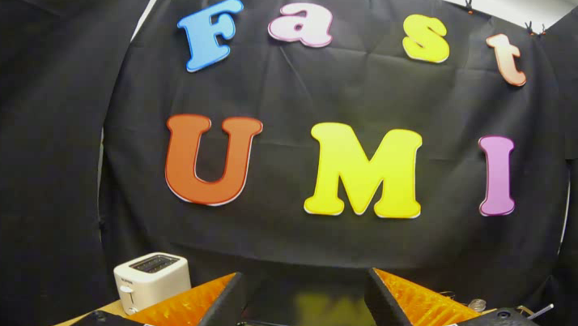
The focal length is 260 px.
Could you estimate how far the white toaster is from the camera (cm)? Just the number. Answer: 45.5
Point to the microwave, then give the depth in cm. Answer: not in this picture
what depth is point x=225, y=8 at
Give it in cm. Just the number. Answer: 83.6
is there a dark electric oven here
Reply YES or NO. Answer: NO
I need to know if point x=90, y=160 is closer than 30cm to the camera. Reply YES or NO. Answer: NO
